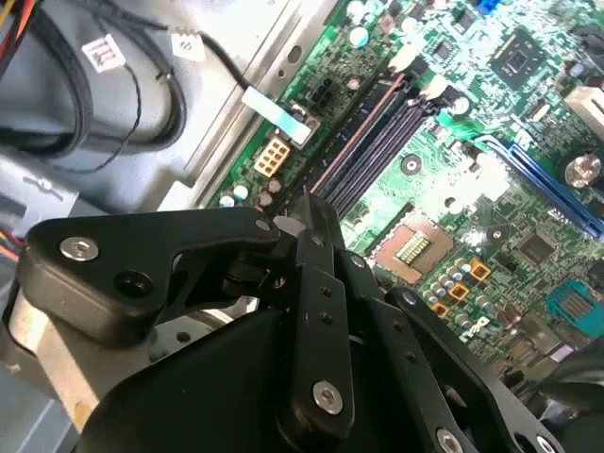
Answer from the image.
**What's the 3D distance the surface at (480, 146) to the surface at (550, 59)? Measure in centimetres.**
Around 5.3 cm.

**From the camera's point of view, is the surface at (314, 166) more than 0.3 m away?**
no

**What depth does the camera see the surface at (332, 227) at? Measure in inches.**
Looks like 5.5 in.

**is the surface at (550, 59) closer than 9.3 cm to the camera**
no

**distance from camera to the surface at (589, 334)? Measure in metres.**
Approximately 0.244 m.

